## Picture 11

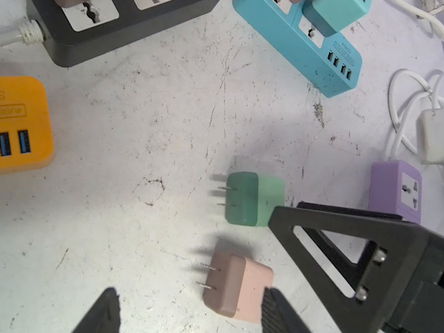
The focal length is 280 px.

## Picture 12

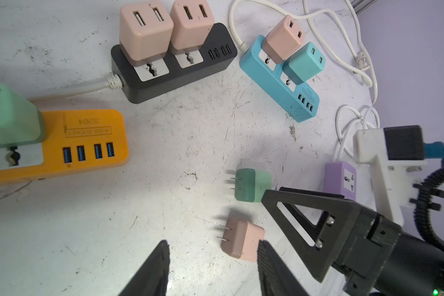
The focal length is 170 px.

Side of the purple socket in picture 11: right.
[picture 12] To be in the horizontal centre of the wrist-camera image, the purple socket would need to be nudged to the left.
